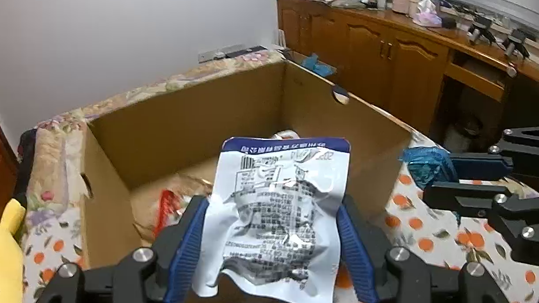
Taking the white snack pouch as the fixed target, in which direction, right or left, must the cardboard box near column 137, row 146 travel within the frame?
right
Does the white snack pouch span less than 35 mm in width? Yes or no?
no
The white snack pouch doesn't move. Which direction in the frame, up or down, does the cardboard box near column 137, row 146 have to travel to reach it?
down
Seen from the camera, does the white snack pouch appear closer or farther than the cardboard box near column 137, row 146?
closer
